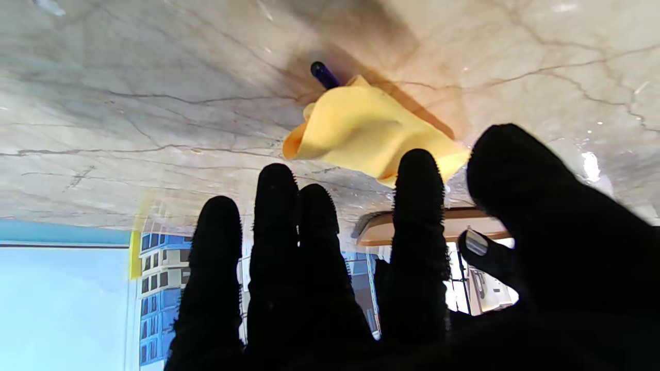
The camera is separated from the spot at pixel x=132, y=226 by 35.9 centimetres.
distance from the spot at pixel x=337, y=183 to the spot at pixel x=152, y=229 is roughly 29.2 centimetres
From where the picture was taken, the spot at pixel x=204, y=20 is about 9.4 centimetres away.
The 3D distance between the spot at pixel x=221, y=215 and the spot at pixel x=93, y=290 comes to 36.6 centimetres.
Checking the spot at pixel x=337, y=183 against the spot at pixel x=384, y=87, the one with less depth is the spot at pixel x=384, y=87.
